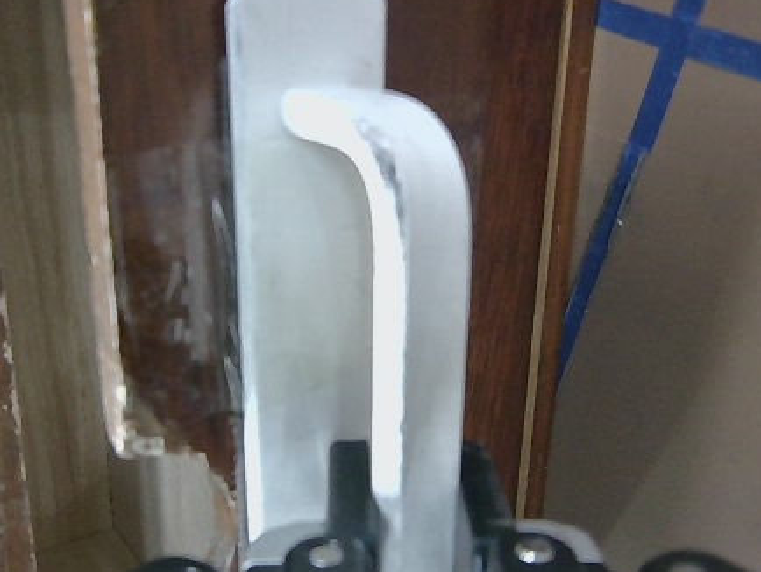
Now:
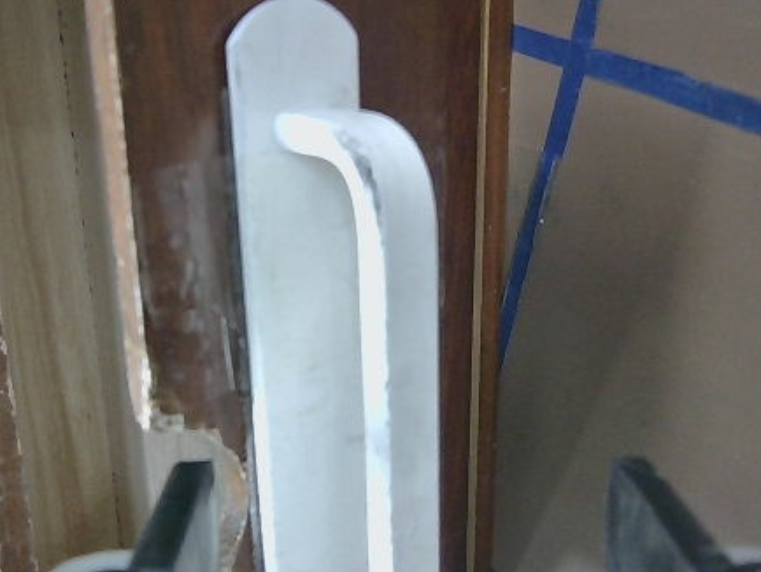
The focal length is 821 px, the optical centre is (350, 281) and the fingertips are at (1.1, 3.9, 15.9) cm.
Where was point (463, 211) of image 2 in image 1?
[531, 207]
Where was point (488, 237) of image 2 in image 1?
[555, 238]
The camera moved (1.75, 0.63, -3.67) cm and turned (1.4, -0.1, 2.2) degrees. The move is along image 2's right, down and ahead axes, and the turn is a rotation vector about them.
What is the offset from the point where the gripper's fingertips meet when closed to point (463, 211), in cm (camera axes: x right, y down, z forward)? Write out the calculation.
In image 1: (531, 207)
Lens distortion: small
Without the rotation = (531, 207) rotated by (-1.4, 0.1, -2.2) degrees = (530, 220)
Parallax in x = 530 − 463 = 67 px
Pixels from centre = 530 − 350 = 180 px
Depth = (focal length × move right − pixels from centre × move ahead) / parallax = (821 × 1.75 − 180 × (-3.67)) / 67 = (1436.75 − (-660.6)) / 67 = 2097.35 / 67 = 31.3 cm
Right of the camera = (x − centre x) × depth / focal length = (463 − 350) × 31.3 / 821 = 4.3 cm
Down from the camera = (y − centre y) × depth / focal length = (211 − 281) × 31.3 / 821 = -2.7 cm
Offset = (right, down, depth) − fingertips = (4.3, -2.7, 31.3) − (1.1, 3.9, 15.9) = (3.2, -6.6, 15.4) cm
Is that point where the fingertips would close? no
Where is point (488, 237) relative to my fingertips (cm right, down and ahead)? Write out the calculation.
In image 1: (555, 238)
Lens distortion: small
Without the rotation = (555, 238) rotated by (-1.4, 0.1, -2.2) degrees = (555, 250)
Parallax in x = 555 − 488 = 67 px
Pixels from centre = 555 − 350 = 205 px
Depth = (focal length × move right − pixels from centre × move ahead) / parallax = (821 × 1.75 − 205 × (-3.67)) / 67 = (1436.75 − (-752.35)) / 67 = 2189.1 / 67 = 32.7 cm
Right of the camera = (x − centre x) × depth / focal length = (488 − 350) × 32.7 / 821 = 5.5 cm
Down from the camera = (y − centre y) × depth / focal length = (237 − 281) × 32.7 / 821 = -1.8 cm
Offset = (right, down, depth) − fingertips = (5.5, -1.8, 32.7) − (1.1, 3.9, 15.9) = (4.4, -5.7, 16.8) cm
Is that point where the fingertips would close? no
